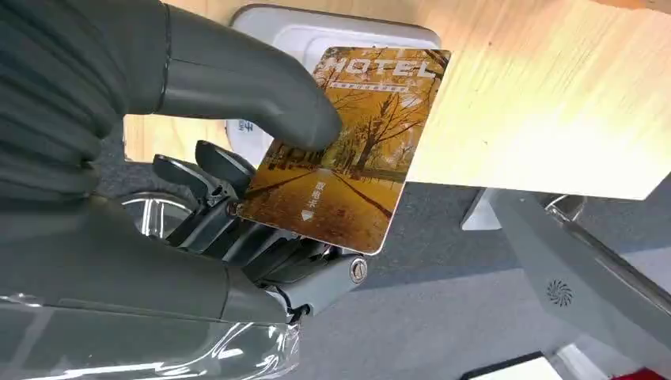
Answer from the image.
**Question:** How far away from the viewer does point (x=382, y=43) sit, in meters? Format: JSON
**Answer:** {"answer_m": 0.191}

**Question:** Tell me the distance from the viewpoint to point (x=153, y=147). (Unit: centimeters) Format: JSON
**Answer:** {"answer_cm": 22.5}

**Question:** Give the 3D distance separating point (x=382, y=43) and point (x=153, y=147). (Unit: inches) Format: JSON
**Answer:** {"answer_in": 6.3}

